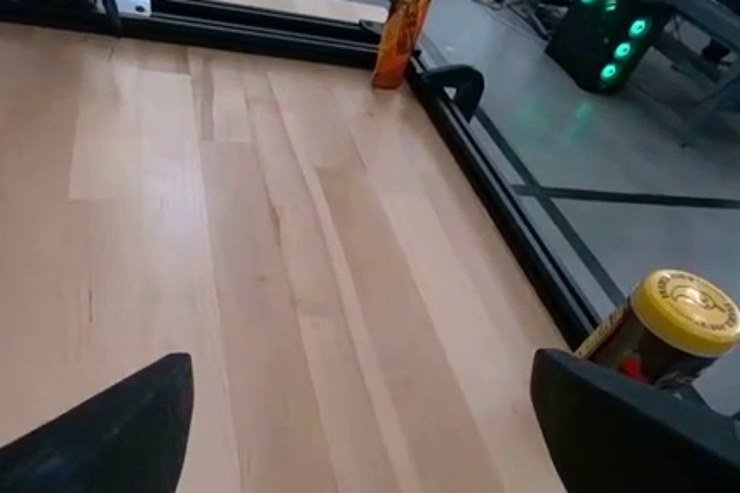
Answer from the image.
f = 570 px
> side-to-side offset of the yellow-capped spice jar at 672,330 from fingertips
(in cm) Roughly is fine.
Right by 17 cm.
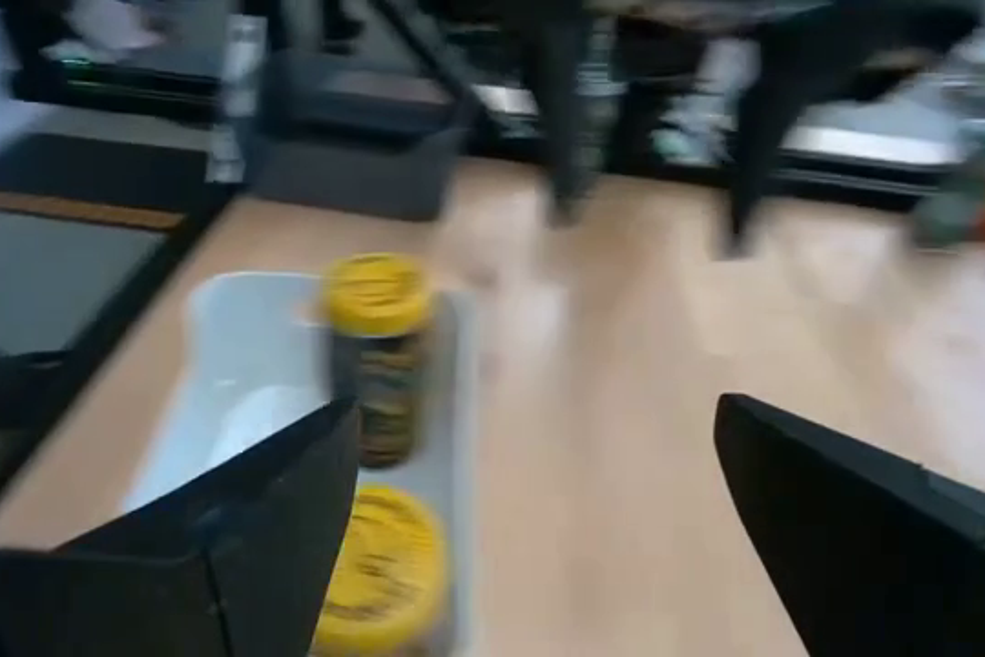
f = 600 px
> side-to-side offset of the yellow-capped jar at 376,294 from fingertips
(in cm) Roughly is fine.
Left by 5 cm.
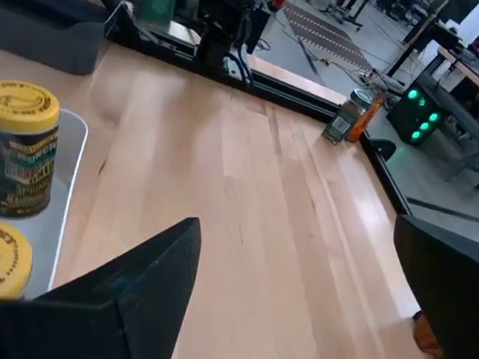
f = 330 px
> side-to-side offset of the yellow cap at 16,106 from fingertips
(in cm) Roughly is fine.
Left by 18 cm.
